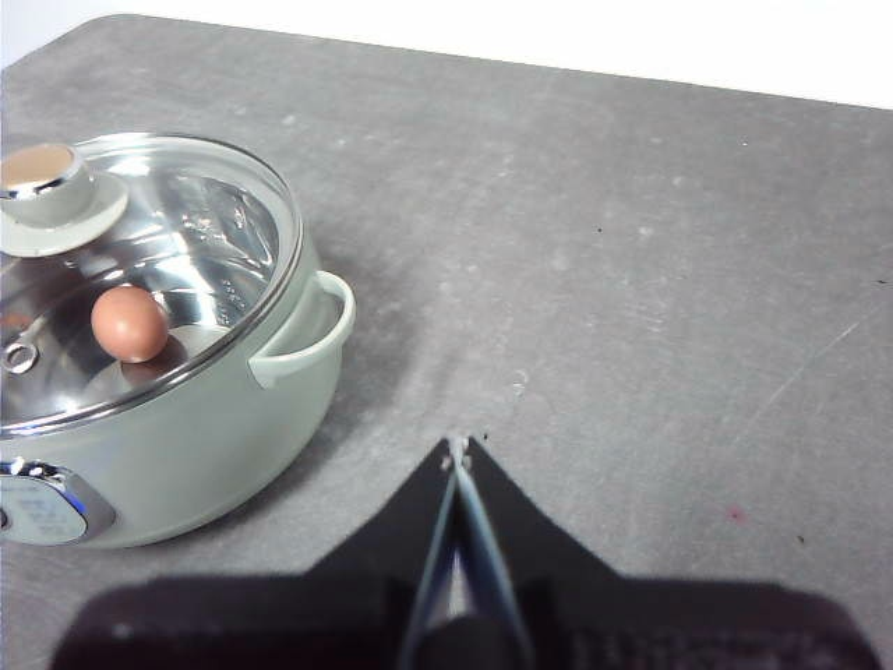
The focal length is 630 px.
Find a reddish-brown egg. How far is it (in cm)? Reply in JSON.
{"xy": [130, 321], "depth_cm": 38.4}
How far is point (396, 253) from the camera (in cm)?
55.0
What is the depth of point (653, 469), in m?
0.40
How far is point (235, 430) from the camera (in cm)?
33.3
